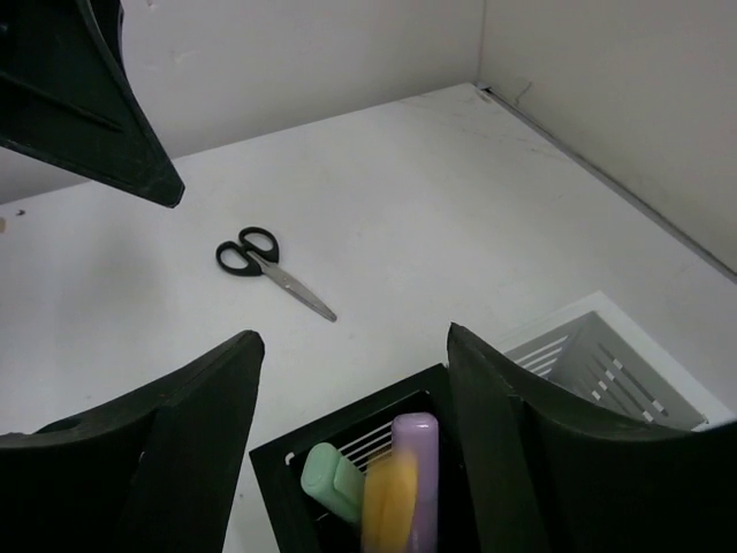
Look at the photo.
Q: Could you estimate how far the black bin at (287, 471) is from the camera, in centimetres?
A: 20 centimetres
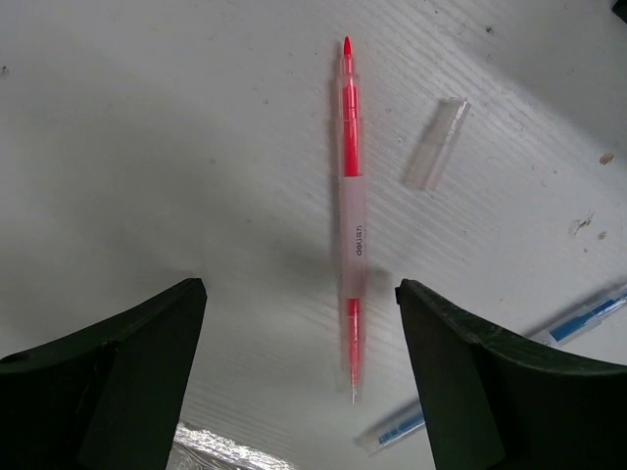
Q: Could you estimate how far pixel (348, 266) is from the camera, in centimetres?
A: 16 centimetres
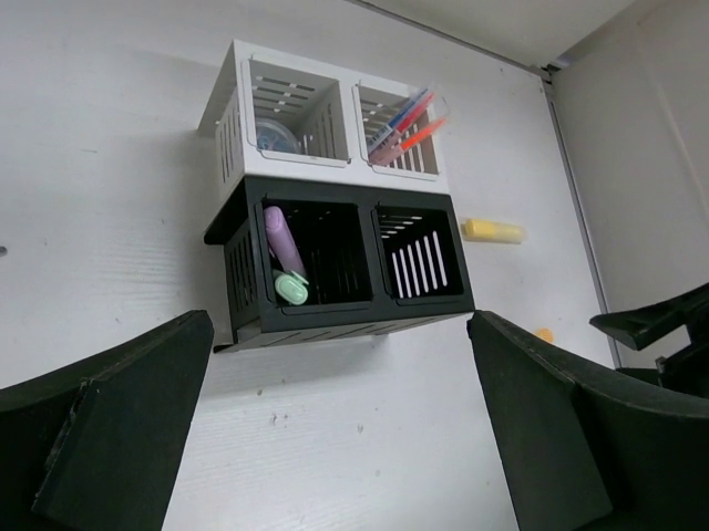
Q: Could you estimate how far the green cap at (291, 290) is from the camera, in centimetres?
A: 28 centimetres
